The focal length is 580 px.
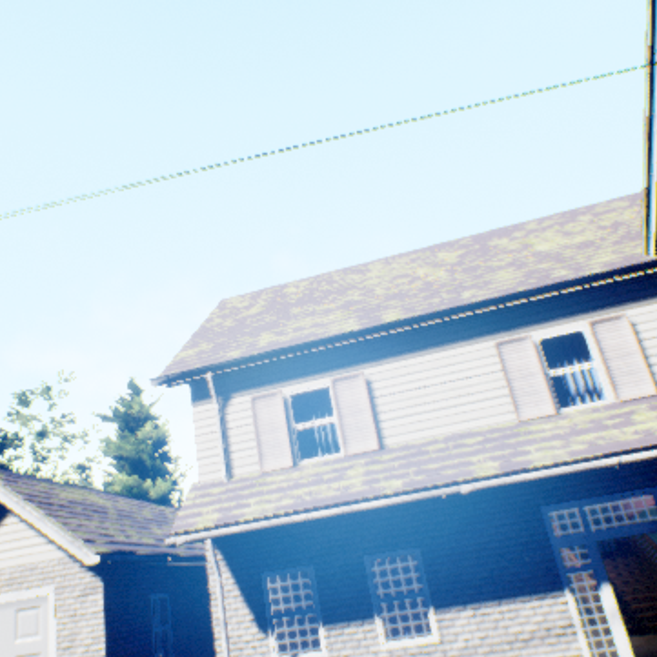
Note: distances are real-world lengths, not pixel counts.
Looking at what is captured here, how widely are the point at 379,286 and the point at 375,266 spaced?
2755mm

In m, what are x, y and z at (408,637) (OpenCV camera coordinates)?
(1.42, 5.61, 10.24)

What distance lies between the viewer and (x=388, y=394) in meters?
11.8

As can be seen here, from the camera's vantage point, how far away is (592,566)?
33.0 ft

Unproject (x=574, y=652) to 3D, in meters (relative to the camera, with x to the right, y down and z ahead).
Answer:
(4.03, 5.38, 9.57)

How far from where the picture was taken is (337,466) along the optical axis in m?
11.1

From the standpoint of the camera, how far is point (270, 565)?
10.9m

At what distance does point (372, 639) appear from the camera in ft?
33.1

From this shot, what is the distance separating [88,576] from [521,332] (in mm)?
10088

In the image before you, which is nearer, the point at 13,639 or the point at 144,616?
the point at 13,639

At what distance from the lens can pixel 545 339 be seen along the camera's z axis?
39.8 ft

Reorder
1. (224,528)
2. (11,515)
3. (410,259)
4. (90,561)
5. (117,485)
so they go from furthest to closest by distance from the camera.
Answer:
(117,485) → (410,259) → (11,515) → (90,561) → (224,528)

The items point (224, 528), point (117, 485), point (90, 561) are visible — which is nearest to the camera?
point (224, 528)

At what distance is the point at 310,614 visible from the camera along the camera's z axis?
10795mm

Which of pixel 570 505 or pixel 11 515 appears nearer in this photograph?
pixel 570 505

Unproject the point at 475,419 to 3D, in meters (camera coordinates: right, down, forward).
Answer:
(2.78, 1.78, 11.29)

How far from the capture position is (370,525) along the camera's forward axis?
10.9 metres

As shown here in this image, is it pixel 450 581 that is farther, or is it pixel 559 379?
pixel 559 379

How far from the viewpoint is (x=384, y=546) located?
10.7 m

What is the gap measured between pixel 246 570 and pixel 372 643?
267 centimetres

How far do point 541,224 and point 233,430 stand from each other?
10903mm

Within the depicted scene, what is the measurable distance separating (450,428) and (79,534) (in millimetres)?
7793

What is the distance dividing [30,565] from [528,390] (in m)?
10.8
